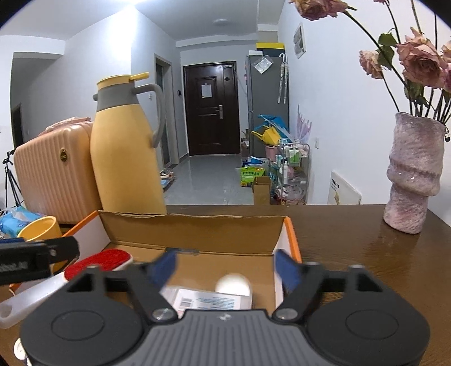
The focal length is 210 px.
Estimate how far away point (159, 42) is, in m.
2.711
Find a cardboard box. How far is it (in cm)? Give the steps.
Position in the image: (262, 183)
Edges: (252, 190), (270, 190)
Span in pixels = 270 - 252 = 18 px
Physical span: about 17.3 cm
Depth = focal length * physical span / span in pixels = 210 * 17.3 / 18 = 201.8 cm
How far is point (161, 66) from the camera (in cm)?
313.7
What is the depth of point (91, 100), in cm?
221.9
